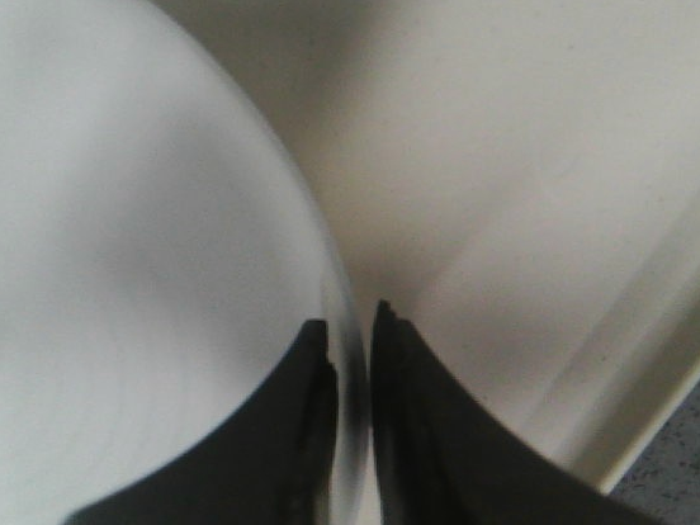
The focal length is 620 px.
- How far off is point (x=473, y=335) from whoever took this picture?
- Relative to the camera, point (x=473, y=335) sits at a depth of 5.7 inches.
- Camera-to-point (x=628, y=316) range?
- As far as I can tell, point (x=628, y=316) is 5.6 inches from the camera.
- Please give distance of point (x=64, y=240) from point (x=473, y=335).
- The segment joining point (x=64, y=240) and point (x=473, y=335) has a length of 3.7 inches.
